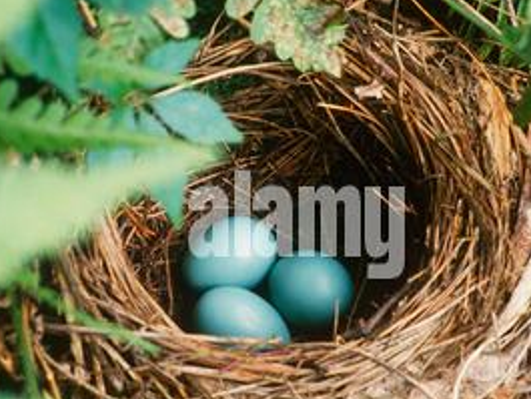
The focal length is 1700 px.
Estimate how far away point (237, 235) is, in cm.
48.7
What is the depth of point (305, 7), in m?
0.44
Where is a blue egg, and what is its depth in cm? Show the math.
Pixel: (239, 315)
Endpoints: (197, 305), (289, 331)
Apparent size = √((289 − 197)² + (331 − 305)²) = 96 px
Physical size ≈ 2.6 cm
Distance from the camera = focal length × physical size / apparent size = 1700 × 2.6 / 96 = 46.0 cm
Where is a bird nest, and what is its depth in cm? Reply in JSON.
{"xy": [395, 337], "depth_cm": 43.8}
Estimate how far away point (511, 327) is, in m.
0.43
